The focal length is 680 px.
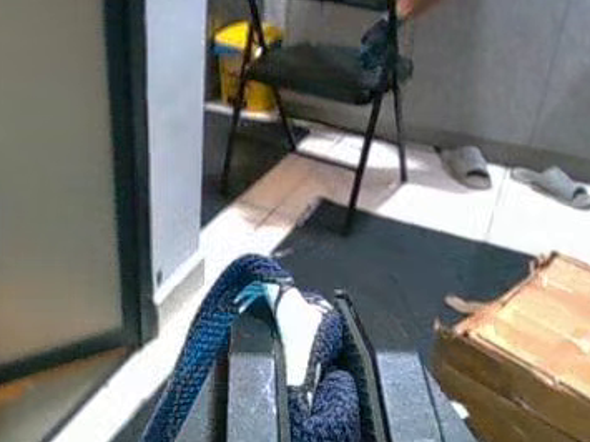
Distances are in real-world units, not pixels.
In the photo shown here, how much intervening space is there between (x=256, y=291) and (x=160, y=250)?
121.9cm

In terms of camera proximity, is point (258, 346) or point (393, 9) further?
point (393, 9)

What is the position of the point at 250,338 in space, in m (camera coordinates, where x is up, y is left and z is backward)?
(-0.015, 0.006, -0.089)

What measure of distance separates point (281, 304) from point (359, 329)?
1.1 centimetres

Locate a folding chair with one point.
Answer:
(338, 17)

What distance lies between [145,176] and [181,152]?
131 millimetres

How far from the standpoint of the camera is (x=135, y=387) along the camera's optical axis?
48.10 inches

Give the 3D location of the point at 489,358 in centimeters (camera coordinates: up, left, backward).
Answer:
(-22.0, -30.8, -111.3)

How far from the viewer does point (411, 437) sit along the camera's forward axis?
7.8 cm

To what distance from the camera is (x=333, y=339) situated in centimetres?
9.5

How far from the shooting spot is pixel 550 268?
4.267 ft

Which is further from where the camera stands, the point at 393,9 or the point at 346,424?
the point at 393,9

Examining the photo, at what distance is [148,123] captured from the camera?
1.136 metres

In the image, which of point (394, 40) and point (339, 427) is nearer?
point (339, 427)

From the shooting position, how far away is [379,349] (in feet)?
0.295

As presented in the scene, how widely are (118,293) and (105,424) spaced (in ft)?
0.792

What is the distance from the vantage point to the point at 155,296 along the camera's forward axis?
130.3 cm

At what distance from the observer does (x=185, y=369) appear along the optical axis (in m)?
0.100
